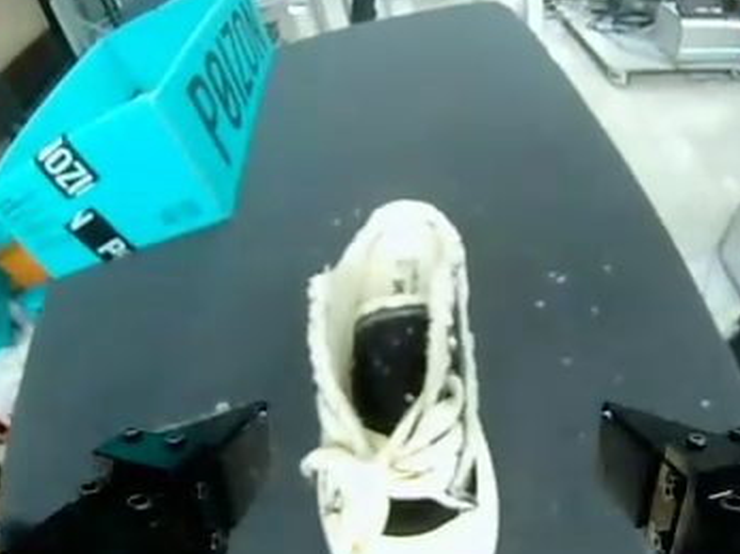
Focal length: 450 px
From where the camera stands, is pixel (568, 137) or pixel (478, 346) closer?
pixel (478, 346)
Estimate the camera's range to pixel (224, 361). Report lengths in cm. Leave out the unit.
34.4
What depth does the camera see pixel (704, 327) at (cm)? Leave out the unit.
25.2
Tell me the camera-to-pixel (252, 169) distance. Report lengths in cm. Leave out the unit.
48.1
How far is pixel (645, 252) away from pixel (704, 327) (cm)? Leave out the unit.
7.7
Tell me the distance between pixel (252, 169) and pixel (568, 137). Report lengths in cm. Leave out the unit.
33.5
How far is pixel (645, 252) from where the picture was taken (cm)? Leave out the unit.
30.0
